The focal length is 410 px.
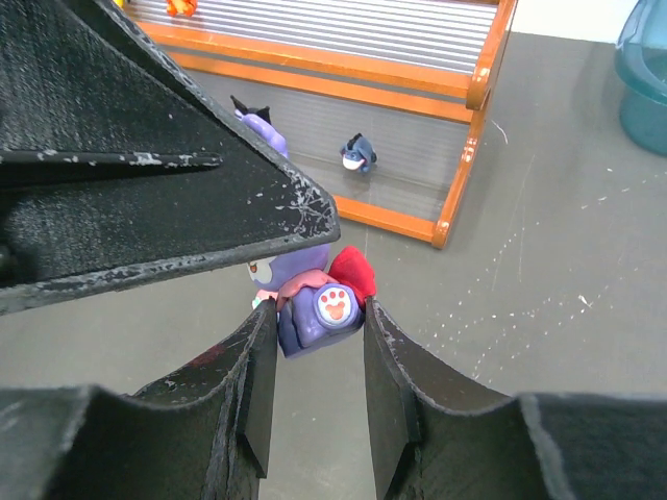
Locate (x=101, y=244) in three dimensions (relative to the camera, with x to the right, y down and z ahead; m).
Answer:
(-0.045, -0.002, 0.078)

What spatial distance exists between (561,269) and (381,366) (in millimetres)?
355

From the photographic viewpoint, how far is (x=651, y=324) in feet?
1.129

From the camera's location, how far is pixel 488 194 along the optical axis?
0.432 meters

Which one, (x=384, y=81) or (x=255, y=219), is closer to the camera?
(x=255, y=219)

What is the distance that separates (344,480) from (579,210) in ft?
1.424

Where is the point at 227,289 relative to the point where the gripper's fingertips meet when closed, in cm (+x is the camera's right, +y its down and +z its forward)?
(-10.1, 1.5, 25.8)

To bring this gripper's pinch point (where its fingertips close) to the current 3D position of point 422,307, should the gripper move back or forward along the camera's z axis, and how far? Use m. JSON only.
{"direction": "forward", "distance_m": 0.225}

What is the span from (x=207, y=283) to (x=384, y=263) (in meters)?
0.178

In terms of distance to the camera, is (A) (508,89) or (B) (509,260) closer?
(B) (509,260)

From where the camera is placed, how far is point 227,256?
94 mm

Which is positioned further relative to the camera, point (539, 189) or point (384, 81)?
point (539, 189)

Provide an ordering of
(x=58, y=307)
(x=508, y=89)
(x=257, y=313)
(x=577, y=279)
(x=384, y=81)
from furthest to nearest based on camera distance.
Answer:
(x=508, y=89)
(x=58, y=307)
(x=577, y=279)
(x=384, y=81)
(x=257, y=313)

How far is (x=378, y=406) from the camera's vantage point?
3.3 centimetres

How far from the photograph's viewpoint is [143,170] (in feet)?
0.269

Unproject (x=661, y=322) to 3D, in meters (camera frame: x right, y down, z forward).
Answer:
(0.280, 0.059, 0.344)

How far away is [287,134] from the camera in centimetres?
50.0

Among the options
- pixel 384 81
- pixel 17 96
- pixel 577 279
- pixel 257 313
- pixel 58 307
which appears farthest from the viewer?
pixel 58 307

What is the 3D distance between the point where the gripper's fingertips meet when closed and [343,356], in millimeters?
57

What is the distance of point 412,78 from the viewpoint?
0.299 meters

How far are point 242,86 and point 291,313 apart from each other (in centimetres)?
50.0

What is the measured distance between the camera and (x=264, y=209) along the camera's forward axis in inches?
3.90

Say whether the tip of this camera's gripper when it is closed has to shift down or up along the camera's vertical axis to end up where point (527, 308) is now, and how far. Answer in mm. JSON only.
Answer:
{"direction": "down", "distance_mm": 29}

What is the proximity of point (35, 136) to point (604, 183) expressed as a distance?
19.26 inches

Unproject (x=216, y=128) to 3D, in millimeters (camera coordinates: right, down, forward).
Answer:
(-27, -28, 93)

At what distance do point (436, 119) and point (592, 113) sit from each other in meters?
0.182

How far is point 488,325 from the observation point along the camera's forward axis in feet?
1.178
